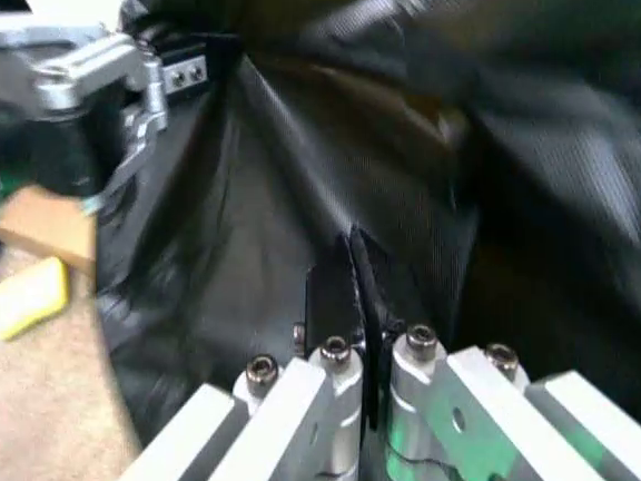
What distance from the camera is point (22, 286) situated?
55.7 cm

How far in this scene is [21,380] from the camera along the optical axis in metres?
0.52

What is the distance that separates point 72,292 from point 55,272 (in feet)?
0.11

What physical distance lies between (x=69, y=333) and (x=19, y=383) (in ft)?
0.26

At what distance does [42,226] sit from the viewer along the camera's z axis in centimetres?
57.6

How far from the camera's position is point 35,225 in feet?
1.90

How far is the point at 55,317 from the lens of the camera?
563 millimetres

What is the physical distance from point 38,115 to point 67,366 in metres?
0.52

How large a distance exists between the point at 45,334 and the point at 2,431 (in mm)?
110

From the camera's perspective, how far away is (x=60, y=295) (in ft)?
1.83

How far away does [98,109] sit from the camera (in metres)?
0.14

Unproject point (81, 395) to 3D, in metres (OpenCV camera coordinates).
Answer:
(-0.341, 0.166, 0.503)

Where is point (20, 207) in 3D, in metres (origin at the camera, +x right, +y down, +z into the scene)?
(-0.507, -0.042, 0.596)

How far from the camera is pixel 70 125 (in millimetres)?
129

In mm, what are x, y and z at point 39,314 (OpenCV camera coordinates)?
(-440, 87, 550)

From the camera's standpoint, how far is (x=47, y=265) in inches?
22.42
